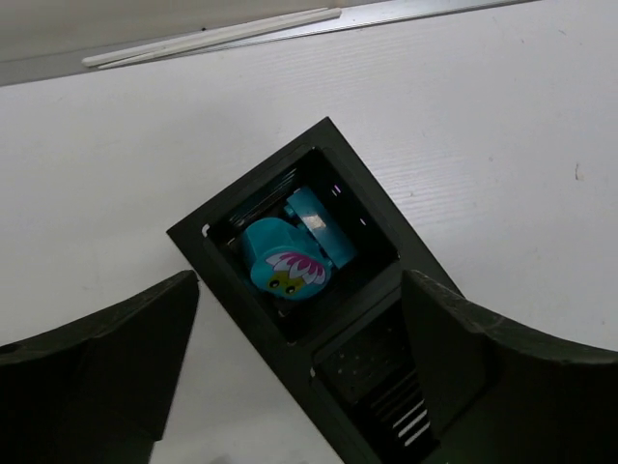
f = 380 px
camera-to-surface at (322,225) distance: 0.266 meters.
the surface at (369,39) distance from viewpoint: 0.350 meters.
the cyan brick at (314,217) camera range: 0.267 meters.
